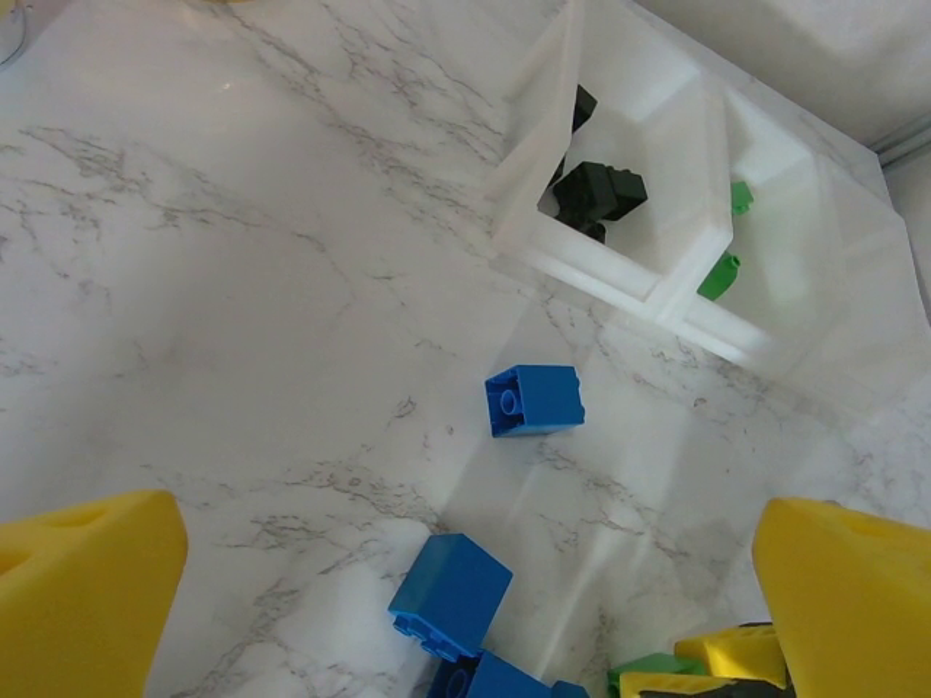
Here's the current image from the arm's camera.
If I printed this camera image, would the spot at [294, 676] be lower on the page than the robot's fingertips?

Yes.

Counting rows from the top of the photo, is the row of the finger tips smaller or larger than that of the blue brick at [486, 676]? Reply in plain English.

The row number is smaller for the finger tips.

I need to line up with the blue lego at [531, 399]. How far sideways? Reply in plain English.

For the fingers to line up with the blue lego at [531, 399], the hand should shift 0.030 m to the right.

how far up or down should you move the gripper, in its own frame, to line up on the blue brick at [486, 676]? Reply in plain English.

The gripper's vertical error to the blue brick at [486, 676], expressed in its own frame, is 0.157 m down.

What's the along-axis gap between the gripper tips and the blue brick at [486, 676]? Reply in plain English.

The gripper's remaining advance to be level with the blue brick at [486, 676] is 0.066 m.

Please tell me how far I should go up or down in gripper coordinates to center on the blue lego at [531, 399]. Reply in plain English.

The up/down move of the end effector in its own frame that lines it up with the blue lego at [531, 399] is 0.091 m down.

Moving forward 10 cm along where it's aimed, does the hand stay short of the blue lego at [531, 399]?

Yes.

